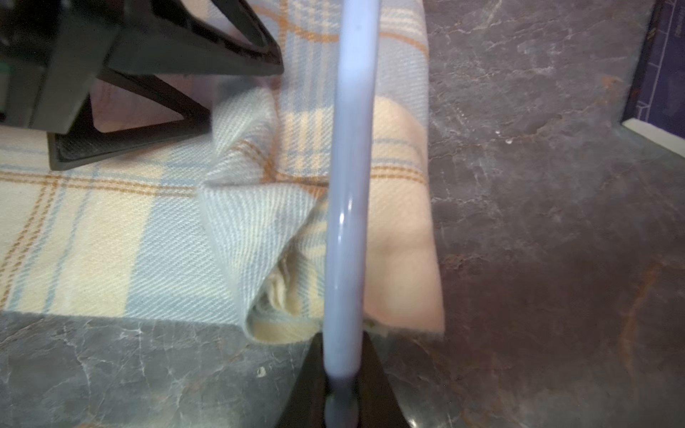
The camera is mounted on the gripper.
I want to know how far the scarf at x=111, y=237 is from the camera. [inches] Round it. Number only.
5
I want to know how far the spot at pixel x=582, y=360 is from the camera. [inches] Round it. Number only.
6
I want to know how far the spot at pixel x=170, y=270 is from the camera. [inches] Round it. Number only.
5
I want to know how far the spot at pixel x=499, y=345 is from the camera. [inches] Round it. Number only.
6
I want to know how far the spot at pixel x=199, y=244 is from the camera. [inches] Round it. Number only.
5
